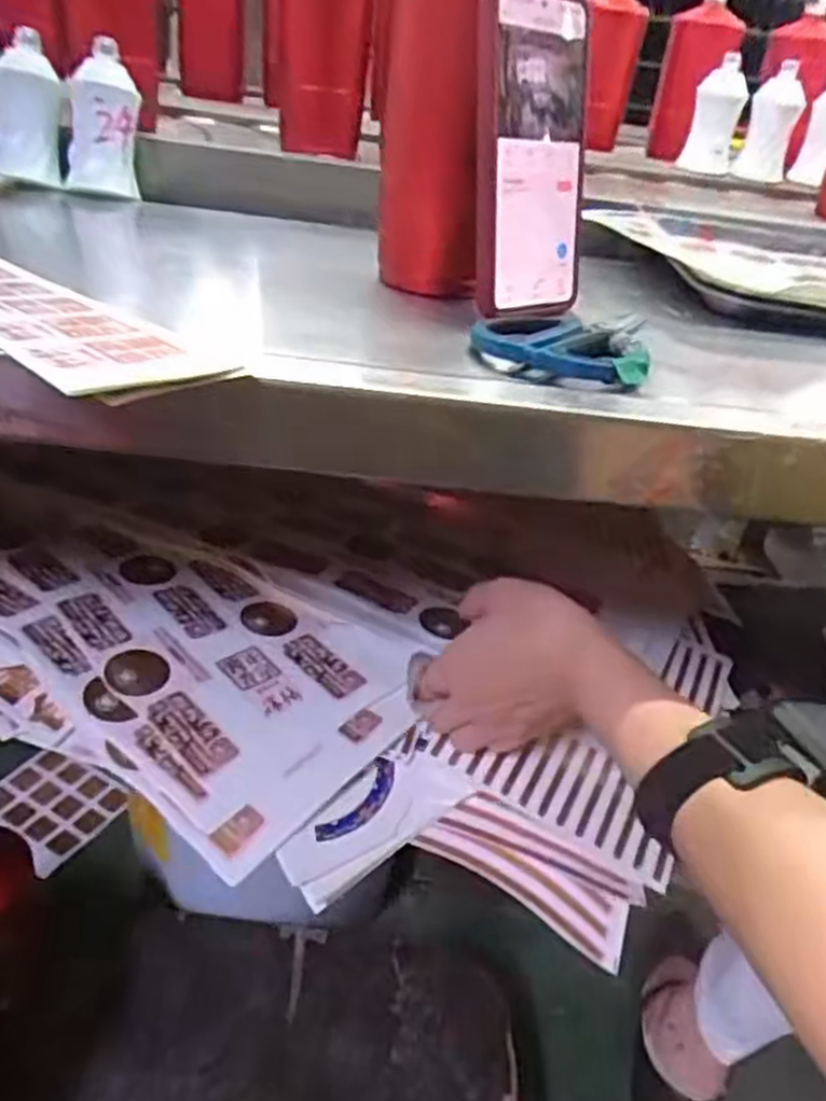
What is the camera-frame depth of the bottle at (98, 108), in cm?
68.3
